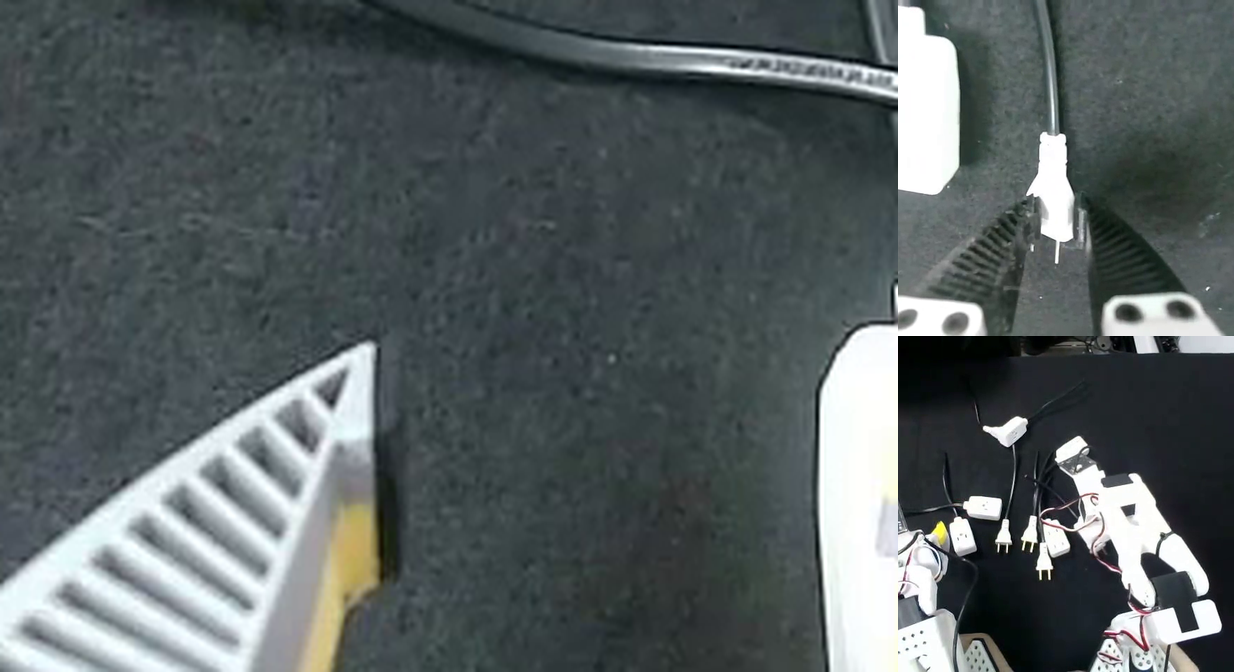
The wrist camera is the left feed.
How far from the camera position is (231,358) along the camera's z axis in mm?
181

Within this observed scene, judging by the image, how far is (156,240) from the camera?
0.184 m

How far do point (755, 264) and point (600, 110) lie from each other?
0.027 metres

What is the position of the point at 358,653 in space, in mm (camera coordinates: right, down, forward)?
(-10, 35, 173)

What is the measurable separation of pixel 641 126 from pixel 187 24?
60 millimetres

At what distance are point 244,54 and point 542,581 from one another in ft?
0.247

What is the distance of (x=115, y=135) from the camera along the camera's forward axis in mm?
187

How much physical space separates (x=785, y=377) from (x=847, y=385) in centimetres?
1.5

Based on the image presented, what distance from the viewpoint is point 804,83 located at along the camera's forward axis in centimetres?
18.3

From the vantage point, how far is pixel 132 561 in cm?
10.0

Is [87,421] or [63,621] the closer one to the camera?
[63,621]

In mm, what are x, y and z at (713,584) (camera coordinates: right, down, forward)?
(30, 28, 175)

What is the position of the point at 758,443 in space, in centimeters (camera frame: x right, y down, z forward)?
(3.7, 1.3, 17.8)

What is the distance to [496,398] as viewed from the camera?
0.589 feet

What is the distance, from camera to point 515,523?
17.6cm

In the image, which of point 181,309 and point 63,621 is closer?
point 63,621

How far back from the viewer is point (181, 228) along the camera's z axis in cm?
18.4

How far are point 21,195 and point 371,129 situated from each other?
44 mm

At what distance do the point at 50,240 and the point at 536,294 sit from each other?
60mm

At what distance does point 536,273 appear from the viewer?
18.3 cm
